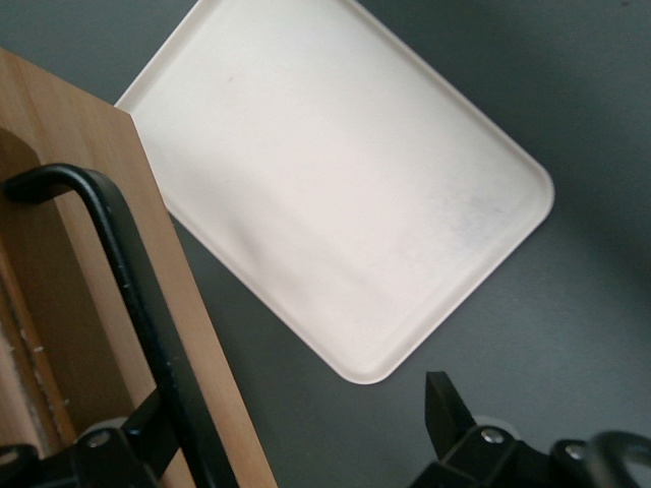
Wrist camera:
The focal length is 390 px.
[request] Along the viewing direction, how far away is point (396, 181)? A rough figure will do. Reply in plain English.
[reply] From the look of it, point (396, 181) is 370 mm from the camera.
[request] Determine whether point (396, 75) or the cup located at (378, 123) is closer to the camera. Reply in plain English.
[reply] I don't see any cup in this image.
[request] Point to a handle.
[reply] (122, 263)
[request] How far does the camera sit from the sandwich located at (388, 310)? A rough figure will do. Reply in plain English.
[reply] There isn't a sandwich in this view.
